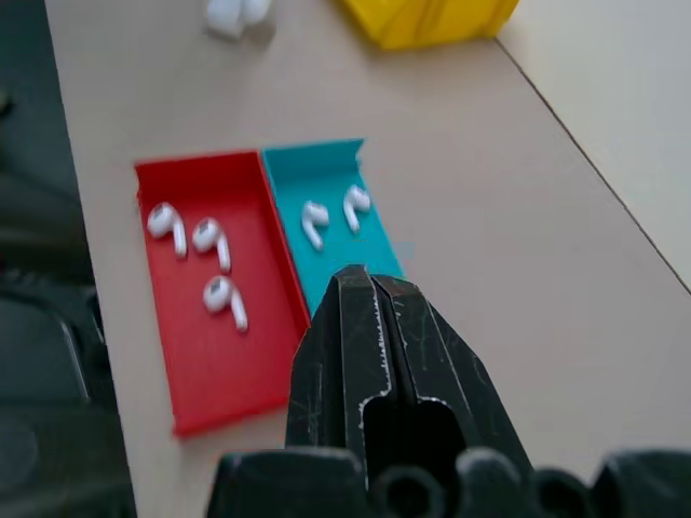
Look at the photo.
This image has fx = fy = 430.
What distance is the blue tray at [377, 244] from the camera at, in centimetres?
27.5 cm or so.
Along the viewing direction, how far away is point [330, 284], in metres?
Roughly 0.078 m from the viewpoint.
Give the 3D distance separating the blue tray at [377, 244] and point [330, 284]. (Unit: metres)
It comes to 0.198 m.
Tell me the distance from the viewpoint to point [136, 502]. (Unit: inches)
Estimated at 7.4 in.
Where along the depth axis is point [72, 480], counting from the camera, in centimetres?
The depth is 31.7 cm.
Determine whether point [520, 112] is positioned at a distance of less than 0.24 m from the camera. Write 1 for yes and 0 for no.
0
